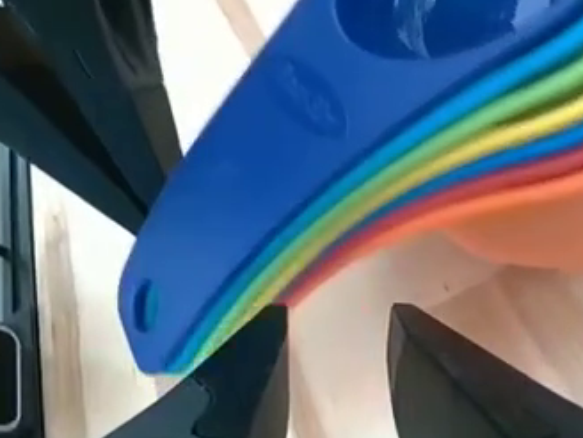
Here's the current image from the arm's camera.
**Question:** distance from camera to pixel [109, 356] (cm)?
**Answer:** About 20.6 centimetres.

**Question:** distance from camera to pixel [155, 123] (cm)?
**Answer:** It's roughly 13.2 centimetres from the lens.

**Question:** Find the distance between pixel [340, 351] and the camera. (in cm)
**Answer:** The camera is 15.9 centimetres from pixel [340, 351].

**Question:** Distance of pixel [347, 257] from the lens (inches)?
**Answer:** 4.4 inches or so.

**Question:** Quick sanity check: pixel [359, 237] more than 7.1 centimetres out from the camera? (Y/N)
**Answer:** Y

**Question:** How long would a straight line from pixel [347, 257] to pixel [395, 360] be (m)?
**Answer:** Best guess: 0.023 metres.

